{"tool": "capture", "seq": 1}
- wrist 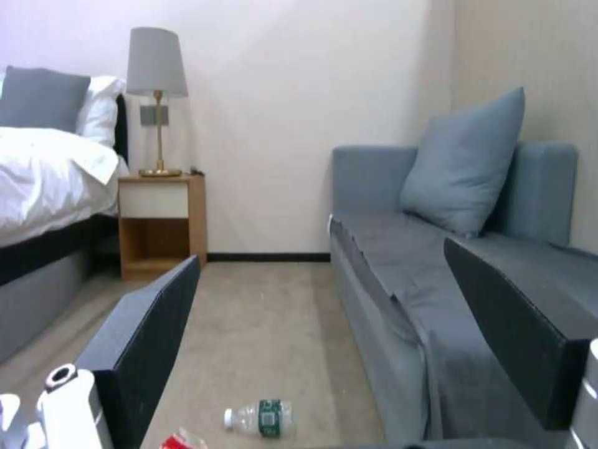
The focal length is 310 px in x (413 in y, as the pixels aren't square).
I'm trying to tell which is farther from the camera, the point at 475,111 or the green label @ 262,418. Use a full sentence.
Out of the point at 475,111 and the green label @ 262,418, the one further from the camera is the point at 475,111.
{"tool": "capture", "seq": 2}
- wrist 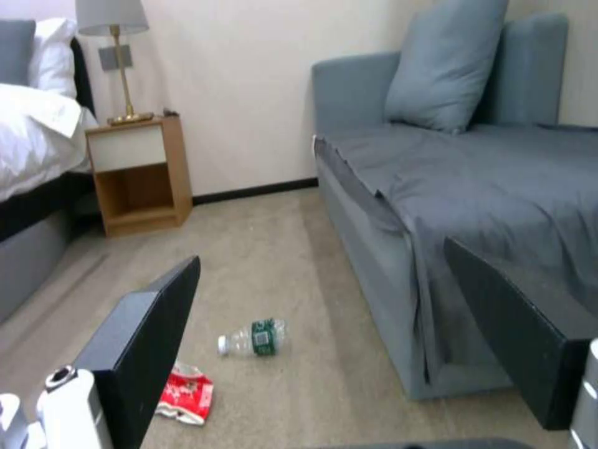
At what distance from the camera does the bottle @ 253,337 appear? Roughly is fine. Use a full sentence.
The distance between the lens and the bottle @ 253,337 is 0.8 m.
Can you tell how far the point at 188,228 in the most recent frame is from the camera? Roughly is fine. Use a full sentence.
The point at 188,228 in the most recent frame appears at a camera distance of 1.6 m.
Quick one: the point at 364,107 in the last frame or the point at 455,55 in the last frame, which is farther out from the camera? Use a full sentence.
From the camera's viewpoint, the farther of the point at 455,55 in the last frame and the point at 364,107 in the last frame is the point at 364,107 in the last frame.
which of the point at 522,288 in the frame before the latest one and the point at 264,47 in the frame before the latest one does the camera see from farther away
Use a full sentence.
In terms of distance to the camera, between the point at 522,288 in the frame before the latest one and the point at 264,47 in the frame before the latest one the larger belongs to the point at 264,47 in the frame before the latest one.
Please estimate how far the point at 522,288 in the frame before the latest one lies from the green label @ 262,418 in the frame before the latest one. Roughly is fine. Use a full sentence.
The distance of the point at 522,288 in the frame before the latest one from the green label @ 262,418 in the frame before the latest one is about 0.8 m.
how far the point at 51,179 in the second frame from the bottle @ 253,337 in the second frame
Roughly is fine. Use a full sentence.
The distance from the point at 51,179 in the second frame to the bottle @ 253,337 in the second frame is 1.2 m.
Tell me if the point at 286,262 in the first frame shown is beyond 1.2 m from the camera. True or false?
true
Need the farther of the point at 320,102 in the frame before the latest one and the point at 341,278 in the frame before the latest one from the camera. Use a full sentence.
Of the point at 320,102 in the frame before the latest one and the point at 341,278 in the frame before the latest one, the camera is farther from the point at 320,102 in the frame before the latest one.
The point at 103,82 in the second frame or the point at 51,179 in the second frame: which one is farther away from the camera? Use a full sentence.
Of the point at 103,82 in the second frame and the point at 51,179 in the second frame, the more distant from the viewpoint is the point at 103,82 in the second frame.
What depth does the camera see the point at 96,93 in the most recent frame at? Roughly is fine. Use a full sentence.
The distance from the camera to the point at 96,93 in the most recent frame is 1.8 m.
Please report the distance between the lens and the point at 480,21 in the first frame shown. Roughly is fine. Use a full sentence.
The point at 480,21 in the first frame shown sits 1.7 m from the camera.
